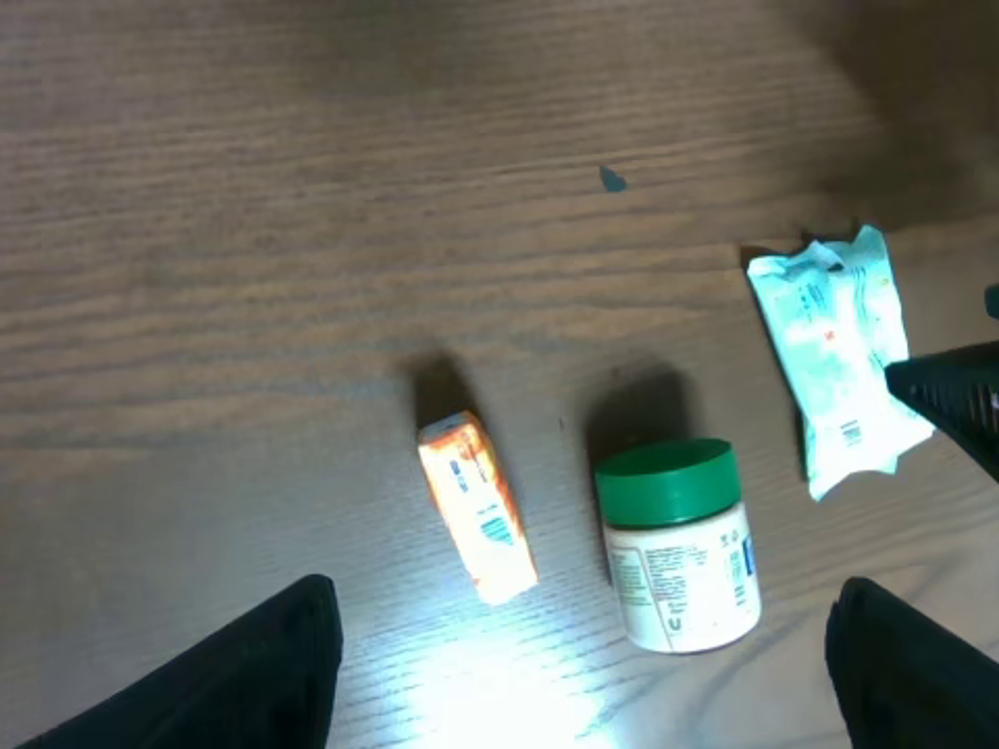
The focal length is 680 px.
Input: Would the jar be too far away for the gripper fingertips to reach if they can move at most 30 centimetres in a straight line?
Output: nope
Input: Quick check: is the orange box at (471, 489) to the right of the end effector?
Output: nope
Input: Would the fingertips move past the orange box at (471, 489) with the gripper advancing 20 centimetres?
Output: yep
